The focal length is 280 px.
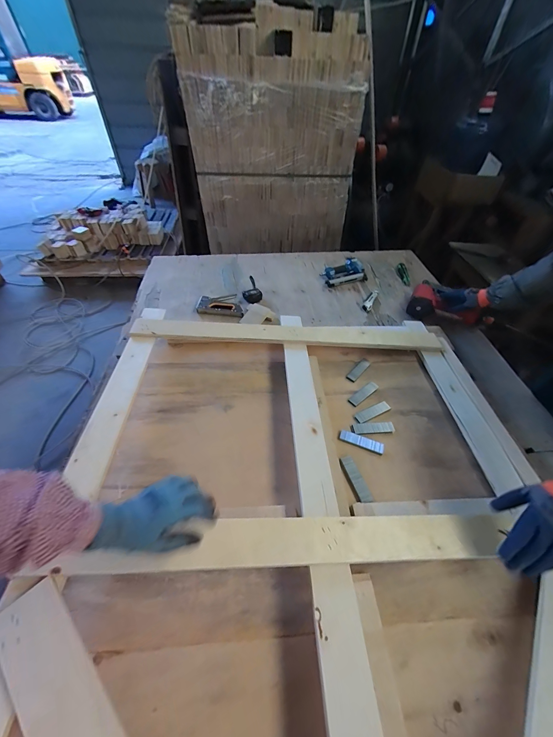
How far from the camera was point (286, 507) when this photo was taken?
1.918ft

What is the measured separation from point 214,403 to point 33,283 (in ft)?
7.181

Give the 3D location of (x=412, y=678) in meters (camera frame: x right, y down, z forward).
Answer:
(0.210, 0.479, 0.436)

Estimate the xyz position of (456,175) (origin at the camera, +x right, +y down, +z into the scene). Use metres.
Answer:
(1.133, -1.214, 1.774)

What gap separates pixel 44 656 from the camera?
1.169ft

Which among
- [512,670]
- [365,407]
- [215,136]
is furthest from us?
[215,136]

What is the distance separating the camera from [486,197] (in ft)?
6.037

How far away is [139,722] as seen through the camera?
0.395 meters

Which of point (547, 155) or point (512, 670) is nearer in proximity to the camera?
point (512, 670)

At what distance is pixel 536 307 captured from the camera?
58.29 inches

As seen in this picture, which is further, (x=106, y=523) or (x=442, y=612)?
(x=442, y=612)

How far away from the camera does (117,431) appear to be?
601 millimetres

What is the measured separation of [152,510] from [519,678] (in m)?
0.613

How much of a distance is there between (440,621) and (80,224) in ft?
8.964

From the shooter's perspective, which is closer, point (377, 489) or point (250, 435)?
point (377, 489)

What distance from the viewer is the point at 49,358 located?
1.685m

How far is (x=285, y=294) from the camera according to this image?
3.771ft

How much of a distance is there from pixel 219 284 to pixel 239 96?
1.109 metres

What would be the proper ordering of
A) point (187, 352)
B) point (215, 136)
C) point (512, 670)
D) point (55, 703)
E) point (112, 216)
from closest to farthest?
1. point (55, 703)
2. point (512, 670)
3. point (187, 352)
4. point (215, 136)
5. point (112, 216)

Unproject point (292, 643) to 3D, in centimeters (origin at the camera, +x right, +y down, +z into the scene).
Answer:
(2.6, 44.3, 45.5)

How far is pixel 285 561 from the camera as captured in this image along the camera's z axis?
45.8cm

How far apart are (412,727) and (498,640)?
194 millimetres

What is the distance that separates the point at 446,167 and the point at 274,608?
2440 mm
